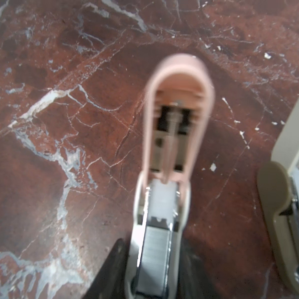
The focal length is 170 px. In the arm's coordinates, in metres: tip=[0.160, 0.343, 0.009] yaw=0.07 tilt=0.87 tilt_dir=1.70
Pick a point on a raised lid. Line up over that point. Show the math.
Raised lid: pixel (178, 72)
Where the gripper would land: (147, 246)
Gap right in the picture ≈ 0.015 m
Gap up in the picture ≈ 0.050 m
Picture right, in the arm's axes = (cos(yaw), sin(yaw)) = (cos(0.07), sin(0.07)) = (0.998, 0.070)
Picture up, in the arm's axes = (-sin(yaw), cos(yaw)) = (-0.070, 0.998)
Move = gap right × picture right + gap up × picture up = 0.015 × (0.998, 0.070) + 0.050 × (-0.070, 0.998) = (0.011, 0.051) m
Target = tip + move = (0.160, 0.343) + (0.011, 0.051) = (0.171, 0.394) m
Length of the move = √(0.011² + 0.051²) = 0.052 m
Lined up before the move (within 0.02 m)? 0.052 ≥ 0.02, so no
